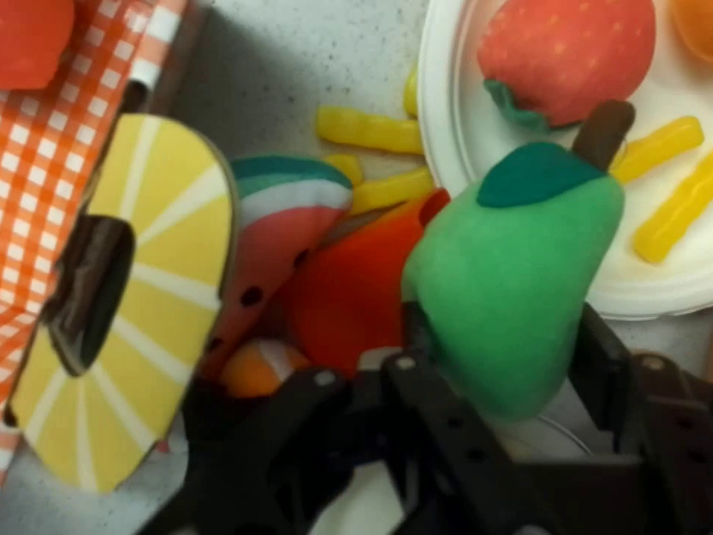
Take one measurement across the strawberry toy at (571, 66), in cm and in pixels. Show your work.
Actual span ≈ 5.1 cm
Edges: (480, 66), (649, 66)
Apparent span = 649 - 480 = 169 px
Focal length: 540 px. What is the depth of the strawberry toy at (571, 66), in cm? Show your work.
Distance from the camera = focal length * actual span / apparent span = 540 * 5.1 / 169 = 16.3 cm
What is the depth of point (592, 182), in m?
0.144
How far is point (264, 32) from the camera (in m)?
0.196
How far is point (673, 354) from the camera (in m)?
0.238
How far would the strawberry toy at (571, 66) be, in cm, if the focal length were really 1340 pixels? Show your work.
Distance from the camera = focal length * actual span / apparent span = 1340 * 5.1 / 169 = 40.4 cm
